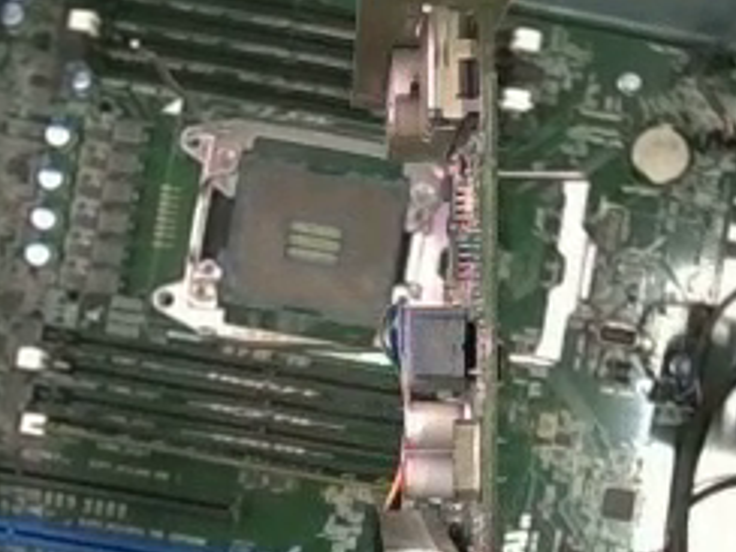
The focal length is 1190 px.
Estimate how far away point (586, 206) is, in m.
0.370
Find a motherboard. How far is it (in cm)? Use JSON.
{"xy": [128, 248], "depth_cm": 41.1}
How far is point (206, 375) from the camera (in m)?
0.413
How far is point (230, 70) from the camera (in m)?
0.410
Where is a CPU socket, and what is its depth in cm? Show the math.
Pixel: (315, 227)
Opposite edges: (290, 344), (325, 132)
Apparent size = √((325 - 290)² + (344 - 132)²) = 215 px
Real size ≈ 7.4 cm
Distance = focal length × real size / apparent size = 1190 × 7.4 / 215 = 41.0 cm
